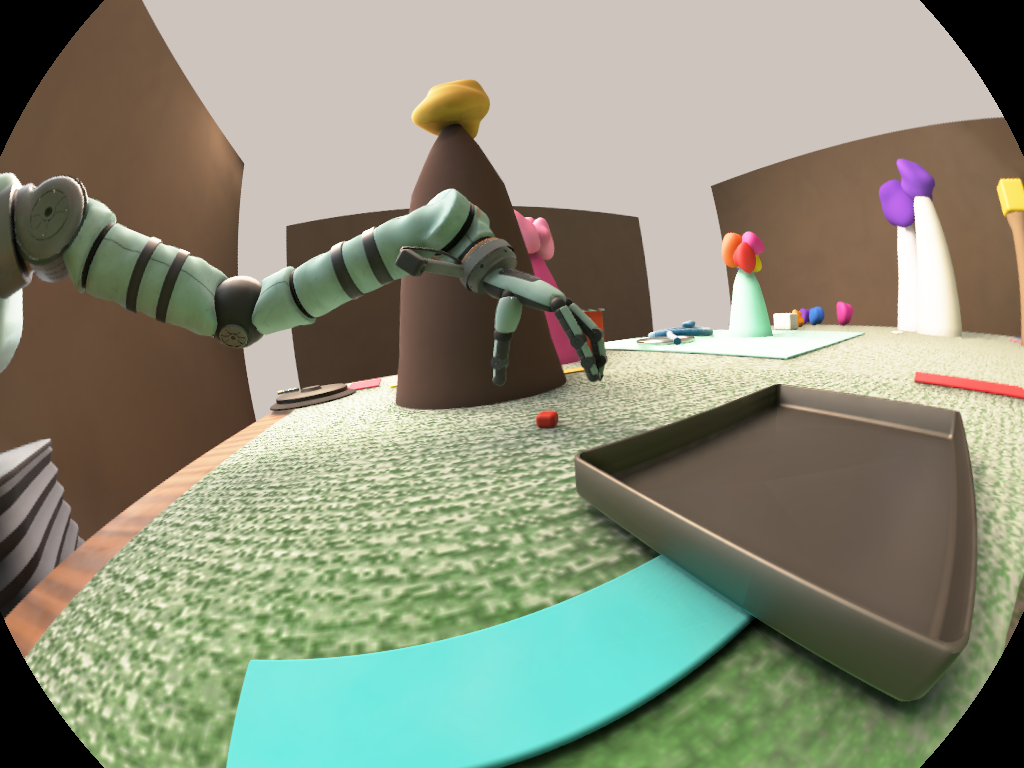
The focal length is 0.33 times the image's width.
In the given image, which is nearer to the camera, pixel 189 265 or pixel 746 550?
pixel 746 550

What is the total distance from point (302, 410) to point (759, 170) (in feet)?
13.738

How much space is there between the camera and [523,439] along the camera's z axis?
308 millimetres

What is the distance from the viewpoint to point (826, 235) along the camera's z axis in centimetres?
192.6

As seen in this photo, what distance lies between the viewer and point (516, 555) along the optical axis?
5.55 inches

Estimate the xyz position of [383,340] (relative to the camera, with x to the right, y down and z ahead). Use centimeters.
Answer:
(-137.3, -46.5, 341.2)

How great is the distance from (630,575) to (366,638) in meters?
0.101

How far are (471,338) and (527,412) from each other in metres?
0.144

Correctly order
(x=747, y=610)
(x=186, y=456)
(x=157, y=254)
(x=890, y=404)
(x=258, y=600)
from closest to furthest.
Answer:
1. (x=747, y=610)
2. (x=258, y=600)
3. (x=890, y=404)
4. (x=157, y=254)
5. (x=186, y=456)

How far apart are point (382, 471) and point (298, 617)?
167 mm

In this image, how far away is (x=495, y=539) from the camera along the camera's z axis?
15.6cm

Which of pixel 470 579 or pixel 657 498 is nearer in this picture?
pixel 470 579

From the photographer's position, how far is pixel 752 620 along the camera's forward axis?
71 millimetres

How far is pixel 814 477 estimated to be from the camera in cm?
12.7

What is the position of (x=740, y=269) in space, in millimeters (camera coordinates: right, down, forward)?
(875, -439, 1036)

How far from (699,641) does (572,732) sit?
4.6 centimetres

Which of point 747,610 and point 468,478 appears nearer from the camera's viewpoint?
point 747,610

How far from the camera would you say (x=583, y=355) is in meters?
0.299

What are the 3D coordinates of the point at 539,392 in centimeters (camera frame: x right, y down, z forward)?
(4.1, 1.3, 50.5)

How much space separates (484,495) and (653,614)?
136 mm

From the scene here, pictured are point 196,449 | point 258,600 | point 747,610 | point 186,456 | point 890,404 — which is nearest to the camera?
point 747,610

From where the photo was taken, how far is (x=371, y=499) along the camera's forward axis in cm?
20.9

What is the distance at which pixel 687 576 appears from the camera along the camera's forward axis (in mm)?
98
